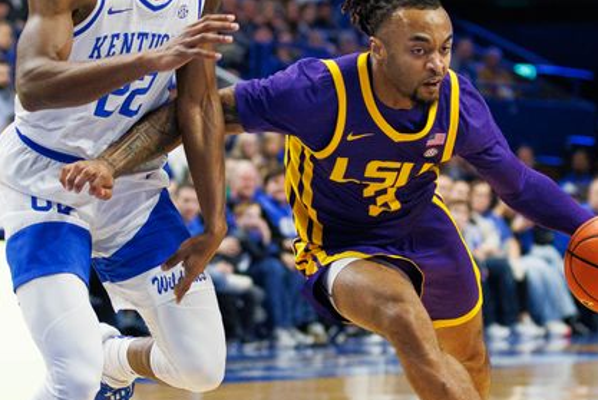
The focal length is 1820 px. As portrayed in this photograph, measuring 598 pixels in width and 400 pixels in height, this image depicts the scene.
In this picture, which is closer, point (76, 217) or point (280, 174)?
point (76, 217)

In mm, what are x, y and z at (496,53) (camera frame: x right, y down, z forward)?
(2552, -1886, 23408)

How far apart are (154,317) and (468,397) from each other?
99cm

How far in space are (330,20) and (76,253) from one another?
52.1ft

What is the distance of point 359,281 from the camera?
5.75 meters

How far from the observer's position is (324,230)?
20.1 feet

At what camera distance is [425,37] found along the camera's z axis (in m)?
5.72

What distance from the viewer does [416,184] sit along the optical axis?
19.8ft

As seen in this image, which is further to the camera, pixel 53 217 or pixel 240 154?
pixel 240 154

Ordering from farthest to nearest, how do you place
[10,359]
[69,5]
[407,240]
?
1. [10,359]
2. [407,240]
3. [69,5]

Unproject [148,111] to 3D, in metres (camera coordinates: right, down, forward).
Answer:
(-0.46, -0.27, 5.56)

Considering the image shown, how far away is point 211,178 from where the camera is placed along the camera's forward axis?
5.51 metres

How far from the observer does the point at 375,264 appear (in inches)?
232

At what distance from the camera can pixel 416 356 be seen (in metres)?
5.44

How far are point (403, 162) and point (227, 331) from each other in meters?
9.03

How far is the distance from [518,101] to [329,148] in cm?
1715

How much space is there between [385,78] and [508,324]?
11218 mm

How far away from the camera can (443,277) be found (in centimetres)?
614

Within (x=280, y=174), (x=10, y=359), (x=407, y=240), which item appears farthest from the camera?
(x=280, y=174)

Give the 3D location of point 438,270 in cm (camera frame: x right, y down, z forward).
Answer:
(47, 24, 613)

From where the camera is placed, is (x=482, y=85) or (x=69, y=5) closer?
(x=69, y=5)

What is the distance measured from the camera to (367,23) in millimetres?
6012

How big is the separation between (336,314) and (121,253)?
84 centimetres
